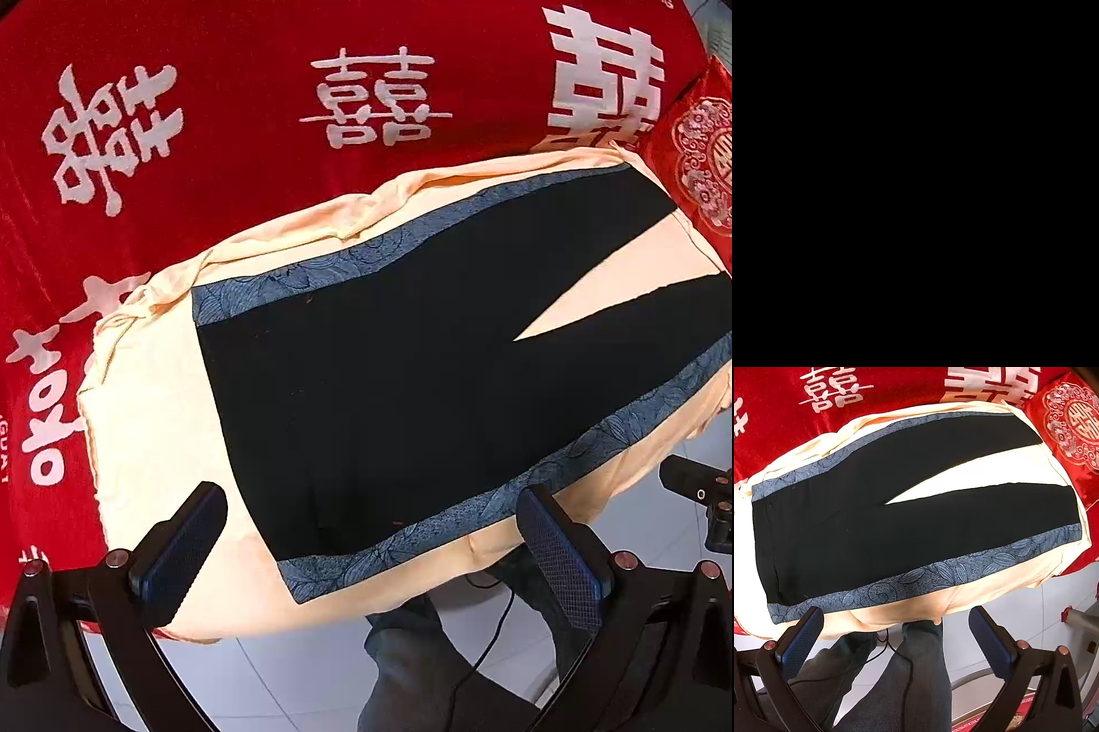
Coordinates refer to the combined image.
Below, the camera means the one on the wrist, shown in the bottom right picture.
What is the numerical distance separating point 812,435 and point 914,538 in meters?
0.400

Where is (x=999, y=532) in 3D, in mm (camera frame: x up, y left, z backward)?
(34, -157, -300)

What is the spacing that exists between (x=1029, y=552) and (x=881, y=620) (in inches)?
13.55

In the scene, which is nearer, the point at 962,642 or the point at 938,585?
the point at 938,585

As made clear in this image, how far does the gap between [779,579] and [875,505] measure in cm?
27.0

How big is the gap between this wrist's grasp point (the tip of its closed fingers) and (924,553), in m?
0.175

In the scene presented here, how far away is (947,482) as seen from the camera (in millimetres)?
321

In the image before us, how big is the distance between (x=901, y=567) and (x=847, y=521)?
0.135 meters

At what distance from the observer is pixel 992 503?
1.013 ft

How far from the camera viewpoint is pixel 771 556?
0.294 m

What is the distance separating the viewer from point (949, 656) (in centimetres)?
79.1

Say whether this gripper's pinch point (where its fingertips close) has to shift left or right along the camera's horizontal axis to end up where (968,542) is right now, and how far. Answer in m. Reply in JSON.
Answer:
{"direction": "right", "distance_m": 0.107}

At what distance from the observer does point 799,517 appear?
30.6 centimetres

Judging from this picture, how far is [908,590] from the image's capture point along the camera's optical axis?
30.1cm

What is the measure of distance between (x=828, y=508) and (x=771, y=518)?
0.545 ft

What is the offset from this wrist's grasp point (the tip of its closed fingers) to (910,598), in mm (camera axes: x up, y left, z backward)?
(-50, -3, -191)

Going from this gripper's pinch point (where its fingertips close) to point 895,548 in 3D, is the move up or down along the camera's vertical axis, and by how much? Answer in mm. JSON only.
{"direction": "up", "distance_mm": 44}

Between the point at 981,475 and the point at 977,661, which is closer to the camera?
the point at 981,475

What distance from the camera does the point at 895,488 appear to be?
0.316 meters

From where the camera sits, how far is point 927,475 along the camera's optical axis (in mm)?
321

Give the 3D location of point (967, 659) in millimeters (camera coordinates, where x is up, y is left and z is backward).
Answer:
(-599, -301, -792)

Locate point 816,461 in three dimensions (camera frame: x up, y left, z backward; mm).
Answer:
(229, 245, -343)

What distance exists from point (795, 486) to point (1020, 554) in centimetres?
52.0

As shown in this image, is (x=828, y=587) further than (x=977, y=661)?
No

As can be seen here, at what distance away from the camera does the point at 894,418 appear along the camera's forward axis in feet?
1.158
